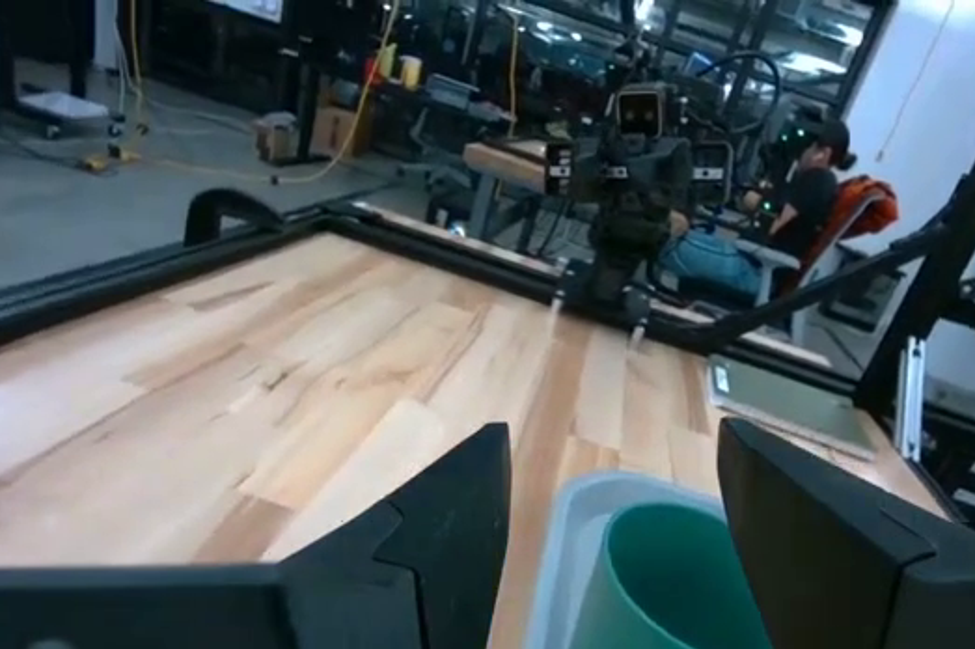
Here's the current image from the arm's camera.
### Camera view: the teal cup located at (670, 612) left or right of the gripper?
Right.

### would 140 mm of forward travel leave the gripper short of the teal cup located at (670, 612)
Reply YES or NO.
NO.

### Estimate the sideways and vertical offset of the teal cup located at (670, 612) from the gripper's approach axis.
37 mm right; 141 mm down.

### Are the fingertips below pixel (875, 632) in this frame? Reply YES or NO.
NO.

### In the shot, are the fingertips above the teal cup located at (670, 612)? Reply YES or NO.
YES.

